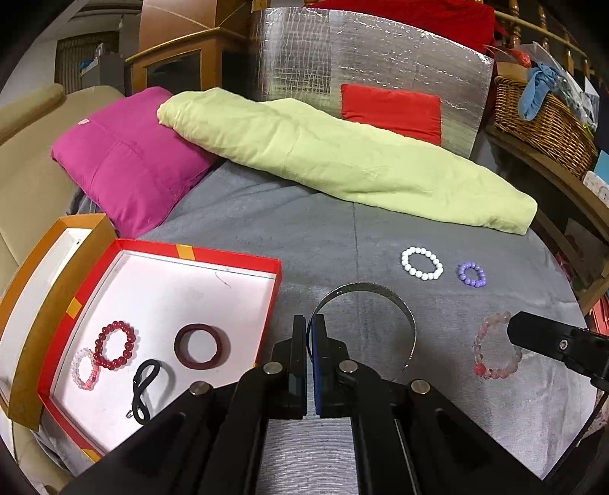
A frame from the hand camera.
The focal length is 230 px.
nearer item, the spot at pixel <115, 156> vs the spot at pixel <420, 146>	the spot at pixel <115, 156>
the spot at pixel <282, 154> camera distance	36.9 centimetres
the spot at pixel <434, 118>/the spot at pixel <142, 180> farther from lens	the spot at pixel <434, 118>
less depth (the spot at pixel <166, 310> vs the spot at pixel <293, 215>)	the spot at pixel <166, 310>
